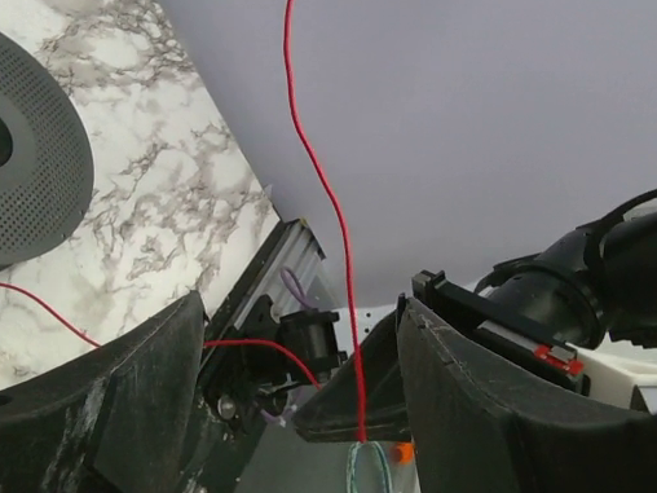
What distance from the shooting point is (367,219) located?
875 millimetres

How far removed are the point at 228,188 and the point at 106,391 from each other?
68.6cm

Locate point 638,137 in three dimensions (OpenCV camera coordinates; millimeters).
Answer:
(429, -150, 701)

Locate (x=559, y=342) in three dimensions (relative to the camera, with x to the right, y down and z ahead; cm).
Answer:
(10.2, 4.2, 22.4)

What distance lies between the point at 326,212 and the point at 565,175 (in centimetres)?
38.4

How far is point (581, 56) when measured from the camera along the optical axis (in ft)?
2.174

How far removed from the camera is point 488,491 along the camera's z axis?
0.070m

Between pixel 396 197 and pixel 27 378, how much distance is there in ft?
1.930

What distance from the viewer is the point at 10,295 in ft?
1.395

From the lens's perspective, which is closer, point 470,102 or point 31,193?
point 31,193

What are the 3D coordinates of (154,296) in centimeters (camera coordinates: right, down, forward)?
(-19.7, 5.7, 56.9)

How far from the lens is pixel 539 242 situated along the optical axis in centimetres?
81.9

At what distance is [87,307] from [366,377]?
0.343 metres

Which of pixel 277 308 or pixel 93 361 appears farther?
pixel 277 308

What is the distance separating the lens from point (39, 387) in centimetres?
8.1

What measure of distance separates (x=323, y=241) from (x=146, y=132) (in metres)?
0.392

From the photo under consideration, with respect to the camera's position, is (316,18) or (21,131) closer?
(21,131)

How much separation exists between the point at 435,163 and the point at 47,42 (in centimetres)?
54.3

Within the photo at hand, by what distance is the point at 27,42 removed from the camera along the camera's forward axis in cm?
50.4

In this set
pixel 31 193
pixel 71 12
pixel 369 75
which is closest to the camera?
pixel 31 193

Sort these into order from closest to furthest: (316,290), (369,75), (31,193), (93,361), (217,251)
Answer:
(93,361) → (31,193) → (217,251) → (369,75) → (316,290)

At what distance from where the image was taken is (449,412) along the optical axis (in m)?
0.090

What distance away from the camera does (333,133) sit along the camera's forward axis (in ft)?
2.646
